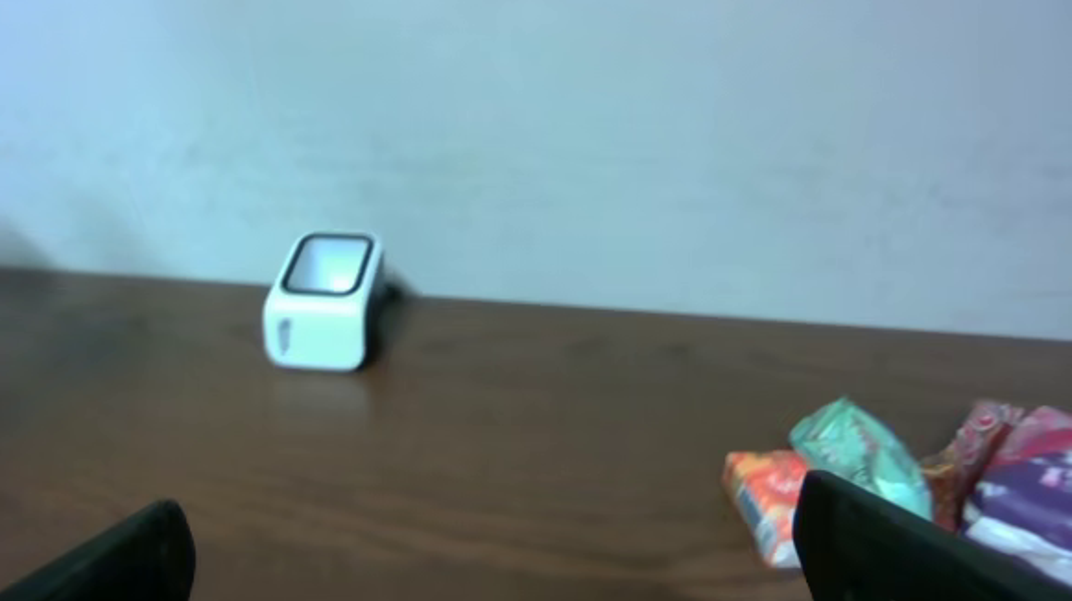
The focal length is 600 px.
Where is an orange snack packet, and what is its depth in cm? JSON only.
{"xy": [762, 474], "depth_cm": 37.4}
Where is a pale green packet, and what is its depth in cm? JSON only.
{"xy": [844, 443], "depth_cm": 37.1}
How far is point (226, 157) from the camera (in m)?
0.605
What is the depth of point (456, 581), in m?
0.334
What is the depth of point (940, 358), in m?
0.552
